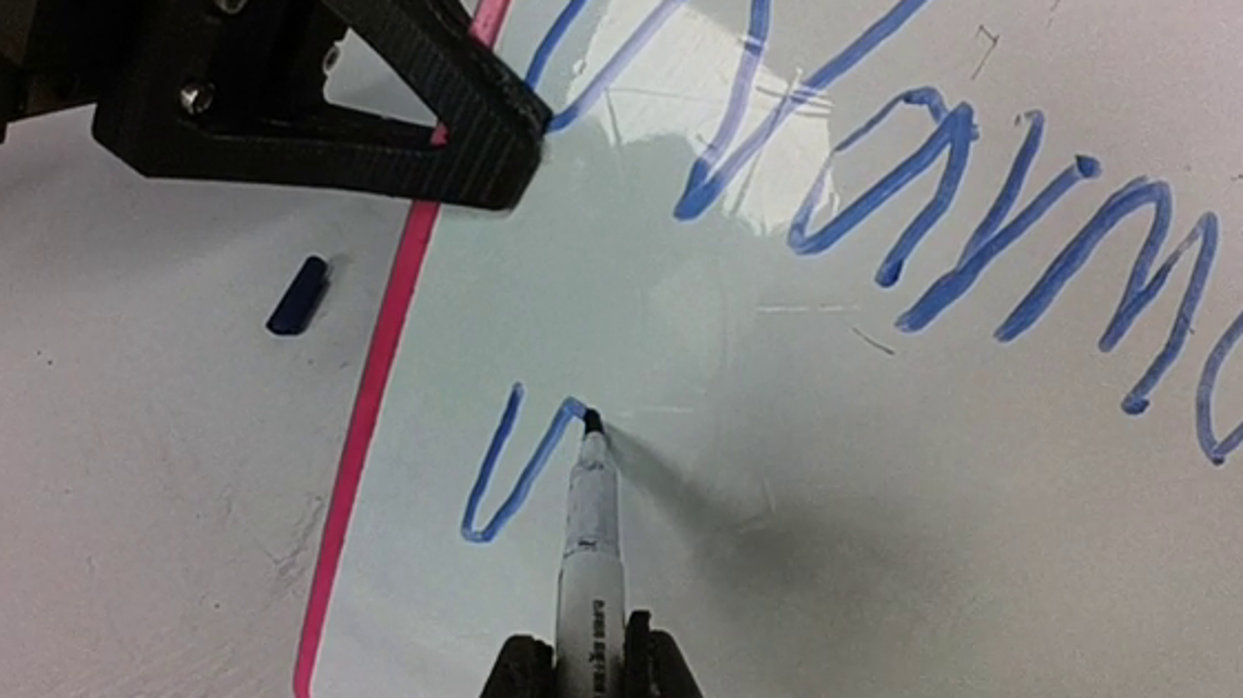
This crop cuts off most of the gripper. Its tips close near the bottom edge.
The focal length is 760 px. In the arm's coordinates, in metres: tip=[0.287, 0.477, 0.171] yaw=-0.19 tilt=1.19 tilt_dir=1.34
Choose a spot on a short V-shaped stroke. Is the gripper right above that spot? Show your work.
Short V-shaped stroke: at (488, 470)
Spot straight below the gripper: (599, 664)
Error right in the image ~ -0.017 m
Error up in the image ~ 0.049 m
Image right, in the arm's axes = (cos(yaw), sin(yaw)) = (cos(-0.19), sin(-0.19)) = (0.982, -0.189)
Image up, in the arm's axes = (-sin(yaw), cos(yaw)) = (0.189, 0.982)
Move = error right * image right + error up * image up = -0.017 * (0.982, -0.189) + 0.049 * (0.189, 0.982) = (-0.007, 0.051) m
Target = tip + move = (0.287, 0.477) + (-0.007, 0.051) = (0.280, 0.528) m
Length of the move = sqrt((-0.007)**2 + 0.051**2) = 0.051 m
Lined up (within 0.02 m)? 0.051 >= 0.02, so no
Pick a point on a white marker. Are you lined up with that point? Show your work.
White marker: at (590, 550)
Spot straight below the gripper: (599, 664)
Error right in the image ~ 0.000 m
Error up in the image ~ 0.018 m
Image right, in the arm's axes = (cos(yaw), sin(yaw)) = (cos(-0.19), sin(-0.19)) = (0.982, -0.189)
Image up, in the arm's axes = (-sin(yaw), cos(yaw)) = (0.189, 0.982)
Move = error right * image right + error up * image up = 0.000 * (0.982, -0.189) + 0.018 * (0.189, 0.982) = (0.003, 0.018) m
Target = tip + move = (0.287, 0.477) + (0.003, 0.018) = (0.290, 0.495) m
Length of the move = sqrt(0.003**2 + 0.018**2) = 0.018 m
Lined up (within 0.02 m)? 0.018 < 0.02, so yes
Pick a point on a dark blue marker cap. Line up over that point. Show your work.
Dark blue marker cap: at (295, 298)
Spot straight below the gripper: (599, 664)
Error right in the image ~ -0.119 m
Error up in the image ~ 0.195 m
Image right, in the arm's axes = (cos(yaw), sin(yaw)) = (cos(-0.19), sin(-0.19)) = (0.982, -0.189)
Image up, in the arm's axes = (-sin(yaw), cos(yaw)) = (0.189, 0.982)
Move = error right * image right + error up * image up = -0.119 * (0.982, -0.189) + 0.195 * (0.189, 0.982) = (-0.080, 0.214) m
Target = tip + move = (0.287, 0.477) + (-0.080, 0.214) = (0.207, 0.691) m
Length of the move = sqrt((-0.080)**2 + 0.214**2) = 0.228 m
Lined up before moving (within 0.02 m)? 0.228 >= 0.02, so no
